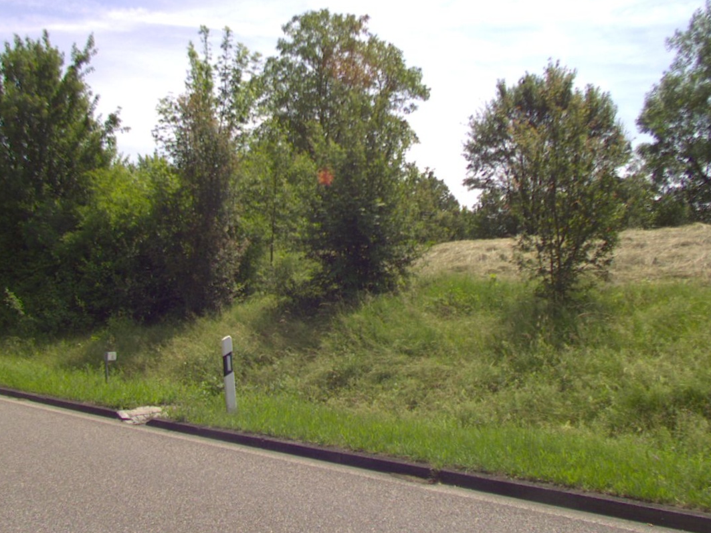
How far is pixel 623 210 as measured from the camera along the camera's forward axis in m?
11.0

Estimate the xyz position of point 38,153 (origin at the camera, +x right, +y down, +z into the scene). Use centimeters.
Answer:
(-1018, -355, 2062)

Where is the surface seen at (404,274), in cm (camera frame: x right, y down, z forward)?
(104, 17, 1489)

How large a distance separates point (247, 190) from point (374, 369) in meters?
8.71

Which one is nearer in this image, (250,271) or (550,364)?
(550,364)

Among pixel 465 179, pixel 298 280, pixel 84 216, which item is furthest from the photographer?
pixel 465 179

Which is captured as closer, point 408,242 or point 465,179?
point 408,242

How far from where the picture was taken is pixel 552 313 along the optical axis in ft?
32.7

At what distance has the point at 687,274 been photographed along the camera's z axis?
1113 centimetres

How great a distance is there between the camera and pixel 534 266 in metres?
11.9

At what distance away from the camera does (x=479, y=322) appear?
34.5ft

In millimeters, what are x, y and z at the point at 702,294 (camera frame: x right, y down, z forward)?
(4813, 386, 9875)

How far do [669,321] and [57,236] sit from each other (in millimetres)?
16237

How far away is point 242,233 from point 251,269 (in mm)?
930

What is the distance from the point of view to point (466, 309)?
11.5 meters

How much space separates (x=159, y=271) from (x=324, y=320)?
6.52m

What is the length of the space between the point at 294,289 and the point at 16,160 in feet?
38.8

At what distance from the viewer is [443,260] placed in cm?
1616

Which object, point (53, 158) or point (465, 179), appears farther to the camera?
point (465, 179)

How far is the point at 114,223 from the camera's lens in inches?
689

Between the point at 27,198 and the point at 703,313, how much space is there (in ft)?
58.0

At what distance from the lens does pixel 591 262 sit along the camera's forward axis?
1116 cm

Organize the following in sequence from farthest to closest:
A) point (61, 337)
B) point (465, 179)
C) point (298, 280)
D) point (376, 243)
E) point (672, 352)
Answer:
point (465, 179)
point (61, 337)
point (298, 280)
point (376, 243)
point (672, 352)
